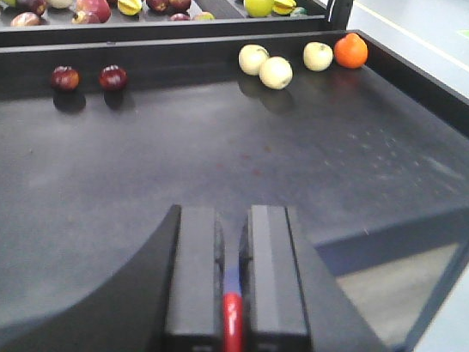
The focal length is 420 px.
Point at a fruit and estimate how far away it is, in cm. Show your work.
Location: (350, 49)
Opposite edges: (339, 40), (362, 64)
Span in the image = sqrt((362 - 339)**2 + (64 - 40)**2) = 33 px
Physical span ~ 9.4 cm
Distance = focal length * physical span / span in the image = 420 * 9.4 / 33 = 119.6 cm
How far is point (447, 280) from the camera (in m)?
0.985
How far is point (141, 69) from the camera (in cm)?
109.9
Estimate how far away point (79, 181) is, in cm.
73.3
